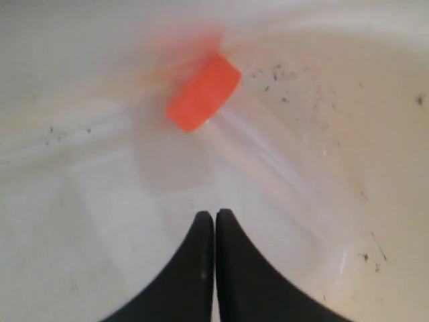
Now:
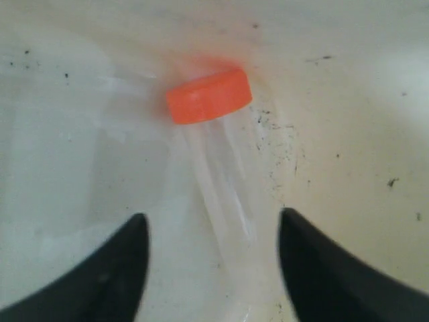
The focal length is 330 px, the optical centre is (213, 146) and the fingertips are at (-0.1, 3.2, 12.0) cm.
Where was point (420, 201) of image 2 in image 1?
out of view
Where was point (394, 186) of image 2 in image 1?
[423, 102]
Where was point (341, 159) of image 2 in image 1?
[365, 87]
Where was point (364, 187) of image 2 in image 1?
[397, 110]
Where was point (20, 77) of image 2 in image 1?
[58, 149]
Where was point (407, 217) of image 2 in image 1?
out of view
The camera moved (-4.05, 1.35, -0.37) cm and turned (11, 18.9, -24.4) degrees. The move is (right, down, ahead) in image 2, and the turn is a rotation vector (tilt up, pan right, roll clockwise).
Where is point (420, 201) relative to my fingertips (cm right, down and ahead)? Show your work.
In image 1: out of view, so can't triangulate
Estimated depth ≈ 11.1 cm
Right of the camera = (x − centre x) × depth / focal length = (420 − 213) × 11.1 / 330 = 7.0 cm
Down from the camera = (y − centre y) × depth / focal length = (201 − 146) × 11.1 / 330 = 1.9 cm
Offset = (right, down, depth) − fingertips = (7.0, 1.9, 11.1) − (-0.1, 3.2, 12.0) = (7.1, -1.3, -0.9) cm
Would closing now pinch that exact spot? no
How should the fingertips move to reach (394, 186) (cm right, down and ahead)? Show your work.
In image 1: (423, 102)
Lens distortion: small
Without the rotation = (423, 102) rotated by (-11, -18.9, 24.4) degrees = (284, 225)
Parallax in x = 284 − 394 = -110 px
Pixels from centre = 284 − 213 = 71 px
Depth = (focal length × move right − pixels from centre × move ahead) / parallax = (330 × (-4.05) − 71 × (-0.37)) / (-110) = (-1336.5 − (-26.27)) / (-110) = -1310.23 / (-110) = 11.9 cm
Right of the camera = (x − centre x) × depth / focal length = (394 − 213) × 11.9 / 330 = 6.5 cm
Down from the camera = (y − centre y) × depth / focal length = (186 − 146) × 11.9 / 330 = 1.4 cm
Offset = (right, down, depth) − fingertips = (6.5, 1.4, 11.9) − (-0.1, 3.2, 12.0) = (6.6, -1.8, -0.1) cm
Would closing now pinch that exact spot? no
